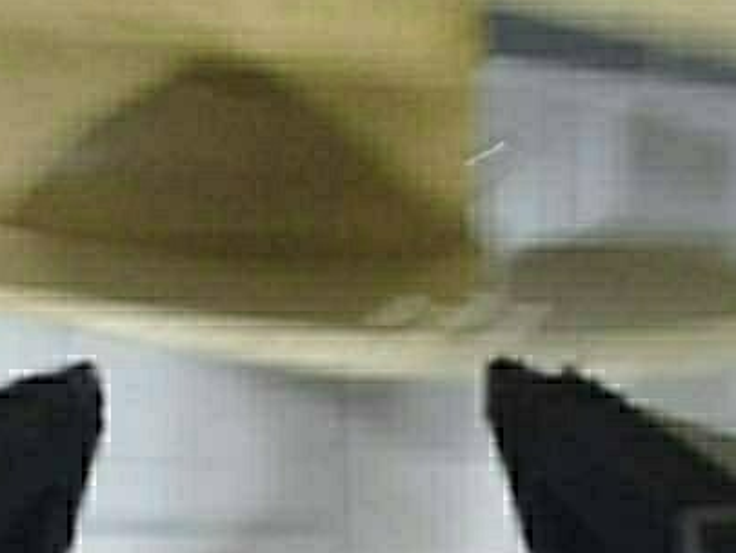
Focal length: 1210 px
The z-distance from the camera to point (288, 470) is 119.3 centimeters.
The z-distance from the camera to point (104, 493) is 112.8 centimeters.
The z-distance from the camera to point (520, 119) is 131.6 centimeters.
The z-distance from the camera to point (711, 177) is 139.2 centimeters.
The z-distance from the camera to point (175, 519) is 115.1 centimeters.
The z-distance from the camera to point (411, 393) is 124.6 centimeters.
